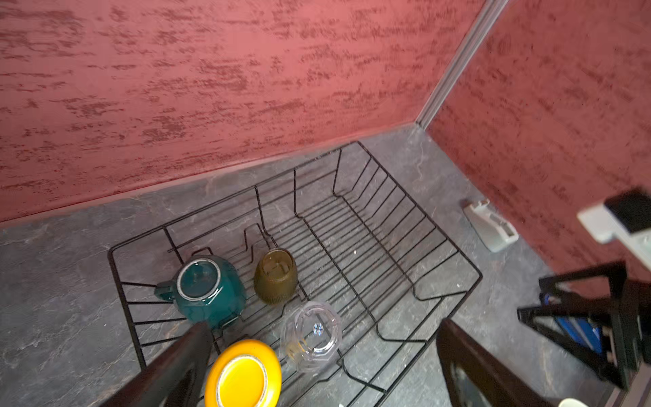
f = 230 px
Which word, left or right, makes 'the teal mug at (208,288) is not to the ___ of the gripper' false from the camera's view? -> Left
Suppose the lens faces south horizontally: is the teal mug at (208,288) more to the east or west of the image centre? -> East
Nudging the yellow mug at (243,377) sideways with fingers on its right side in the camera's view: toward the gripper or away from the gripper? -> Away from the gripper
